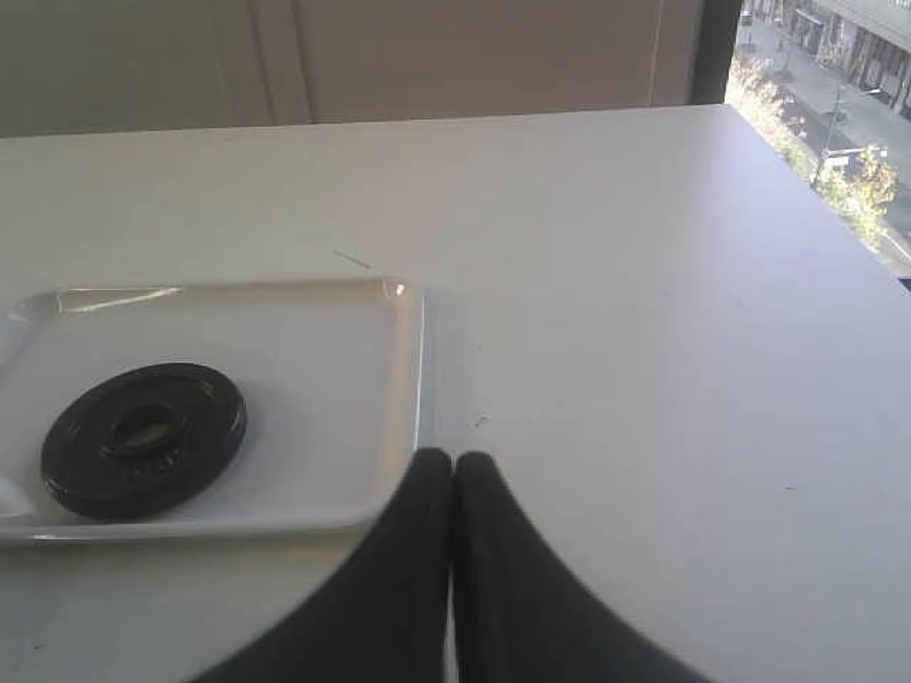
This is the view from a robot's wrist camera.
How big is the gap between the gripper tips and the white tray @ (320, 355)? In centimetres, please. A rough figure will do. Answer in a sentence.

From the end effector fingertips to the white tray it is 31 centimeters.

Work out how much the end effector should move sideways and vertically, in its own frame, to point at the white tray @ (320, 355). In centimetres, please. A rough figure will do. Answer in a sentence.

Aligning the claw with the white tray @ (320, 355) in the gripper's own frame takes 8 centimeters left and 10 centimeters down.

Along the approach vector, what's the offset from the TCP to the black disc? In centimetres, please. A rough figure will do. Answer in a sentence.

For the fingertips to be even with the black disc, the arm must advance 21 centimeters.

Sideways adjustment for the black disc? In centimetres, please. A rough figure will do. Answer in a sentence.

The left/right displacement of the black disc relative to the tool tip is 15 centimeters left.

